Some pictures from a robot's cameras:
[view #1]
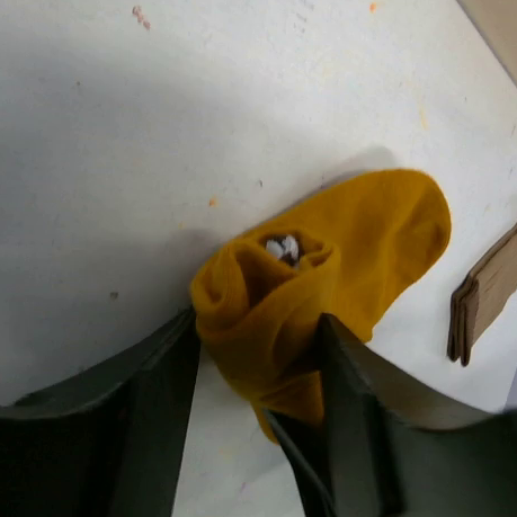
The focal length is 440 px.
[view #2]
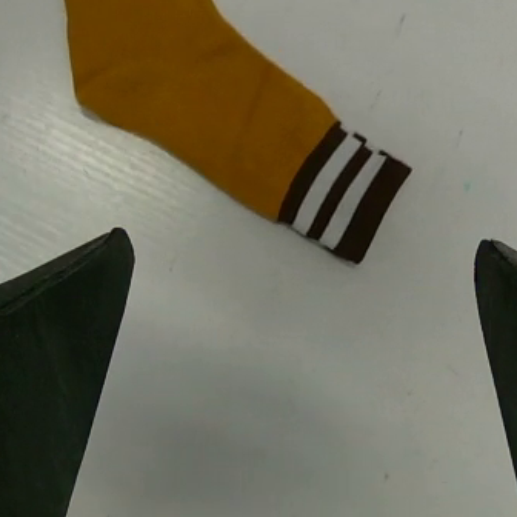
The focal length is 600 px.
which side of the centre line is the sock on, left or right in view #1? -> right
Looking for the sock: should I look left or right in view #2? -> left
